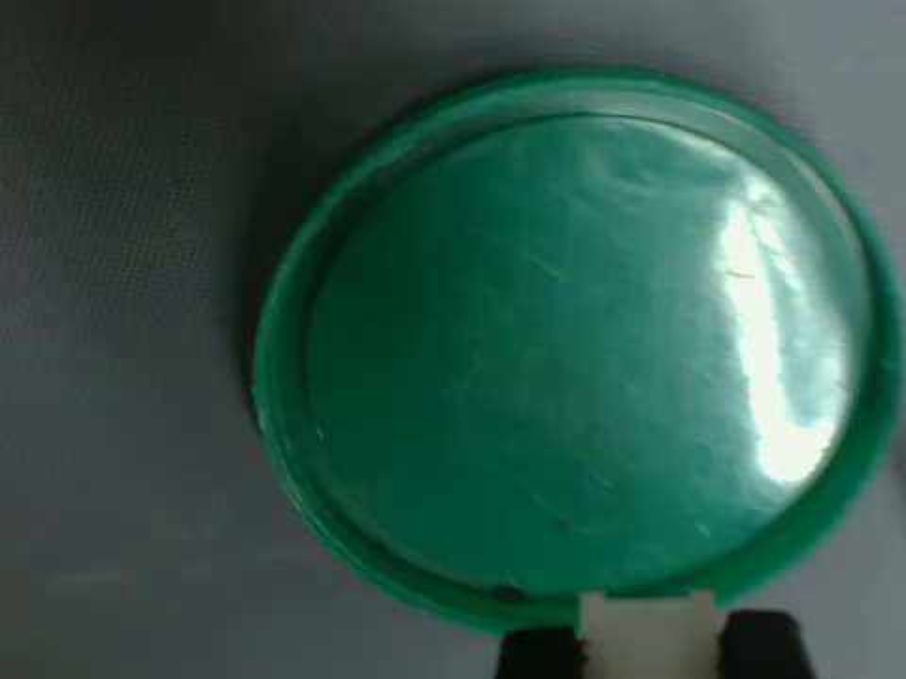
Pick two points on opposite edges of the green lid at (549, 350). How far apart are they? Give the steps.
Real size ≈ 8.9 cm
Endpoints: (253, 350), (901, 350)
Size in the image = 901 - 253 = 648 px
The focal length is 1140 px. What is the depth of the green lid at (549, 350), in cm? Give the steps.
Distance = focal length · real size / size in the image = 1140 · 8.9 / 648 = 15.7 cm
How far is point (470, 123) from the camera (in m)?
0.144
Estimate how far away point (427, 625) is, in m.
0.181
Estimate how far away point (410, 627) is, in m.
0.180
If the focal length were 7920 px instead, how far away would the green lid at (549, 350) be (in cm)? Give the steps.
Distance = focal length · real size / size in the image = 7920 · 8.9 / 648 = 108.8 cm
